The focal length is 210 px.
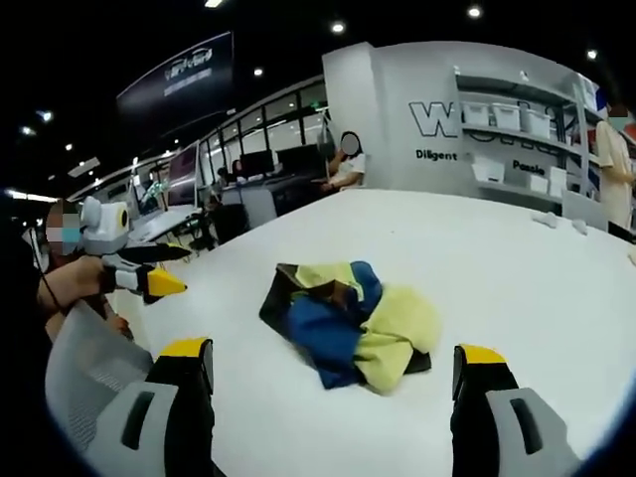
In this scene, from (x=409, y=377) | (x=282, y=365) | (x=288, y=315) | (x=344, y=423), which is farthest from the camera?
(x=288, y=315)

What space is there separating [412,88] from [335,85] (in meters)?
1.007

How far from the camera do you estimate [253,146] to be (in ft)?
13.907

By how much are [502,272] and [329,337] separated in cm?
37.1

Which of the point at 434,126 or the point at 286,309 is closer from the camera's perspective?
the point at 286,309

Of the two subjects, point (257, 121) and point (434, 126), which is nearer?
point (434, 126)

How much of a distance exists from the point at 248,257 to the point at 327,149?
2.338 m

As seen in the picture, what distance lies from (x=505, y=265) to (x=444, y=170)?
2319 mm

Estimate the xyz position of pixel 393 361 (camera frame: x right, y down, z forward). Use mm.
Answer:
(68, 120, 195)

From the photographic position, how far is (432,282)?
1.122ft

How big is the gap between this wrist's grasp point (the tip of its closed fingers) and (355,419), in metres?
0.118

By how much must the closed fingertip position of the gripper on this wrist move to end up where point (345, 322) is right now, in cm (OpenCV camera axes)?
(0.8, 3.6, 12.4)

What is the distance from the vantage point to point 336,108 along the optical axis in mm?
2288

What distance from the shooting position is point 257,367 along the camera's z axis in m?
0.227

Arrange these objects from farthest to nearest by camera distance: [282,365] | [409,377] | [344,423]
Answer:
1. [282,365]
2. [409,377]
3. [344,423]

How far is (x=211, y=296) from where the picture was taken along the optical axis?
0.378 meters

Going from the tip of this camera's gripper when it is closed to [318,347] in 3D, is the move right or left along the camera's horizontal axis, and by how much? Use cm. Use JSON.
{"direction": "left", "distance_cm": 2.4}

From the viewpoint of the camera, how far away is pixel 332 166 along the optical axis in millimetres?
2265

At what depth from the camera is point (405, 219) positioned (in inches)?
25.43

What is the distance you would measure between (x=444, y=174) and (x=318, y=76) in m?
2.616

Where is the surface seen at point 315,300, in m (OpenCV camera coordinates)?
(-0.019, 0.068, 0.275)

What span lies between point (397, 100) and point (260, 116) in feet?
10.199

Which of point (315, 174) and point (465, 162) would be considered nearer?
point (465, 162)

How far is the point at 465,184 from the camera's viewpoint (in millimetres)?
1796

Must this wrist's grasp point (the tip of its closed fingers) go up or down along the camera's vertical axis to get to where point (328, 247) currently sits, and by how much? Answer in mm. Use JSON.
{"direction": "up", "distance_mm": 59}

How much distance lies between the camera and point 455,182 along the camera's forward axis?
2.133 metres

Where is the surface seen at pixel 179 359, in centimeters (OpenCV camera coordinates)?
(-7.0, 5.2, 7.0)
